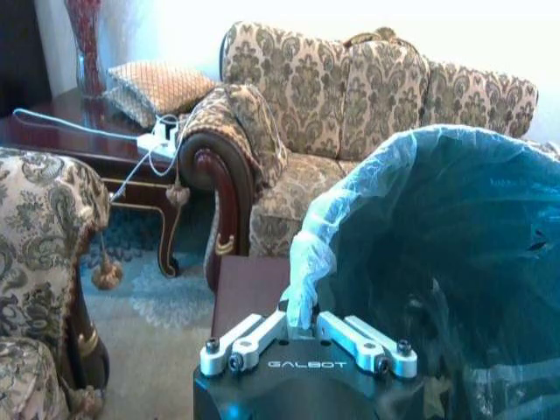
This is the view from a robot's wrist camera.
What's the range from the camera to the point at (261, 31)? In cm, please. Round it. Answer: 159 centimeters.
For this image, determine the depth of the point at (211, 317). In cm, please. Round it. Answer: 135 centimeters.
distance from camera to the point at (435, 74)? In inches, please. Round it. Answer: 69 inches.
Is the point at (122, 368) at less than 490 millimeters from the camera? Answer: No.
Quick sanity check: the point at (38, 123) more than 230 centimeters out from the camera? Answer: No.
